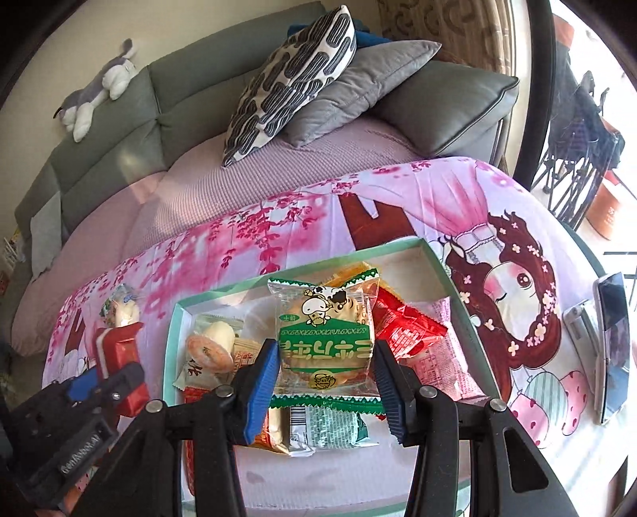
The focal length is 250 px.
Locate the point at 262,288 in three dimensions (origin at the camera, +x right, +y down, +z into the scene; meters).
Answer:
(-0.065, 0.009, 0.257)

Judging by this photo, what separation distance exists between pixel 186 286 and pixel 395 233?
0.946 feet

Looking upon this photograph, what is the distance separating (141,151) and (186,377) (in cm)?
97.8

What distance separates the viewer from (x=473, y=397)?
14.4 centimetres

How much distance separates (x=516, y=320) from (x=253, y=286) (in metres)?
0.281

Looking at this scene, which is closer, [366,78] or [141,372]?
[141,372]

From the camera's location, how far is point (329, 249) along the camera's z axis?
29.0cm

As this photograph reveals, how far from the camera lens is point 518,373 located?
0.531 ft

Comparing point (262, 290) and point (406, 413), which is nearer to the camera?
point (406, 413)

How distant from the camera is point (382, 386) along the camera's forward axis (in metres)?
0.094

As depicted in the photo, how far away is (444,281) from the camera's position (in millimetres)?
212

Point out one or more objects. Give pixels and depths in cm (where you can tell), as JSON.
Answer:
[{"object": "tray", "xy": [175, 330], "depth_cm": 23.9}, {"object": "plush toy", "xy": [96, 88]}, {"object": "round biscuit", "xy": [325, 344], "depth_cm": 11.3}]

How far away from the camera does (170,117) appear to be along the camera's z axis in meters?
0.655

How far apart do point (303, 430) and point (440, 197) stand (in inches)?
12.94

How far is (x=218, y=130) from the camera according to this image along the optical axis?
28.15 inches

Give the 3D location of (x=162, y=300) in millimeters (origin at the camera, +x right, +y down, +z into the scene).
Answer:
(-233, 29, 300)

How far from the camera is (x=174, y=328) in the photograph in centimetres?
23.8

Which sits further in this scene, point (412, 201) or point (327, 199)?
point (327, 199)
